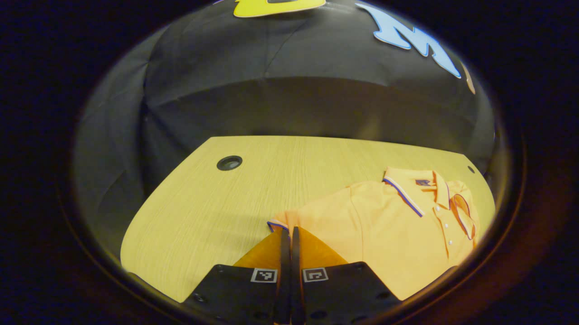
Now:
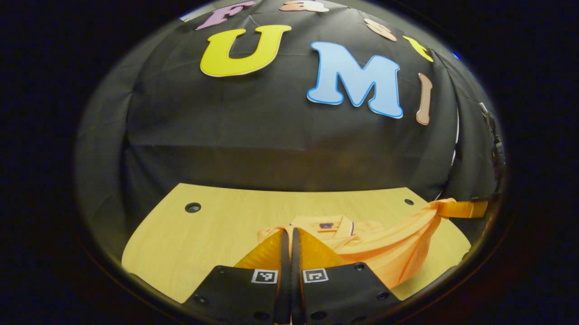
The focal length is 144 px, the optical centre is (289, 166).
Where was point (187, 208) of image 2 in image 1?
[221, 165]
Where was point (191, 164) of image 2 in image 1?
[228, 111]
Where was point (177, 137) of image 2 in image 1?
[207, 80]
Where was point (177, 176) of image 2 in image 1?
[208, 131]
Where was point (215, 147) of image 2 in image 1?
[263, 82]
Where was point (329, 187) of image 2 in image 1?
[406, 139]
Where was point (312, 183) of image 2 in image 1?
[390, 133]
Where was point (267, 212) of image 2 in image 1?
[349, 165]
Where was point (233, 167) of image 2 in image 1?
[290, 106]
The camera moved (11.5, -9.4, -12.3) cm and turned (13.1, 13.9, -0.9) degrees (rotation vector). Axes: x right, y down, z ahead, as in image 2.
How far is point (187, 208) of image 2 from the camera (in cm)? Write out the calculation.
In image 1: (221, 165)
Lens distortion: too large to triangulate
Depth by eye: about 34.4 cm
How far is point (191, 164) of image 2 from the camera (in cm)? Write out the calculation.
In image 1: (228, 111)
Lens distortion: too large to triangulate
Depth by eye: about 45.2 cm
